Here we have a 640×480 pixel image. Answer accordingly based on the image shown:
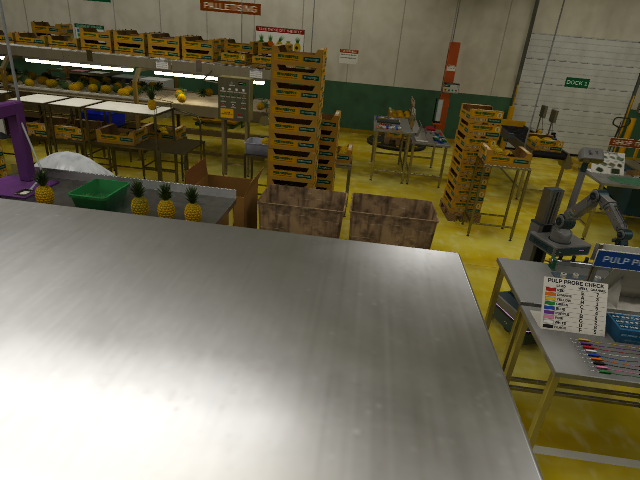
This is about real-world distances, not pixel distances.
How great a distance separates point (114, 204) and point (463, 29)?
9.020 m

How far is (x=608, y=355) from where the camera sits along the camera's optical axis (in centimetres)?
245.0

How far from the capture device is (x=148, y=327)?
0.435 metres

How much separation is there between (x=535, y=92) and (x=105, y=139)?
8921 mm

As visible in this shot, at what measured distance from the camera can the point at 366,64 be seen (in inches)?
410.03

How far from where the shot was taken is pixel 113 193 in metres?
3.421

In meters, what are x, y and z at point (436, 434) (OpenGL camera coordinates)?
(0.088, -0.147, -0.345)

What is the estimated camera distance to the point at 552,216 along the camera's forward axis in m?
3.699

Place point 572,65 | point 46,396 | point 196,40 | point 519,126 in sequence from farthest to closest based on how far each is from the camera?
1. point 572,65
2. point 519,126
3. point 196,40
4. point 46,396

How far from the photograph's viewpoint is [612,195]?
22.732ft

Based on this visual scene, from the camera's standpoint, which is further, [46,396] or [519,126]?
[519,126]

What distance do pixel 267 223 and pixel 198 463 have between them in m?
4.079

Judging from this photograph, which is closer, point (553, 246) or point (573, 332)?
point (573, 332)

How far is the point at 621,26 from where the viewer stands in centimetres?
955.5

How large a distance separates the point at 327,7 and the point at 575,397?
371.44 inches

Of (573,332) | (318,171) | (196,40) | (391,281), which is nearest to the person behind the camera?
(391,281)

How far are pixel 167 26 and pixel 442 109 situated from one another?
6573 mm

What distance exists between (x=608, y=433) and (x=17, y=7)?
13.673 m

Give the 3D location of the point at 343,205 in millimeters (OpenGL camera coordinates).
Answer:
(244, 358, -4736)

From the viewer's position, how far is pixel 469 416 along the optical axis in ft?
1.196

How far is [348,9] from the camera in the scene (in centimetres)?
999.3

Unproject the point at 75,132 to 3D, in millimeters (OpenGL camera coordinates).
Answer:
(-3217, 1415, -6010)

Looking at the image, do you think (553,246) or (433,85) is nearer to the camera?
(553,246)
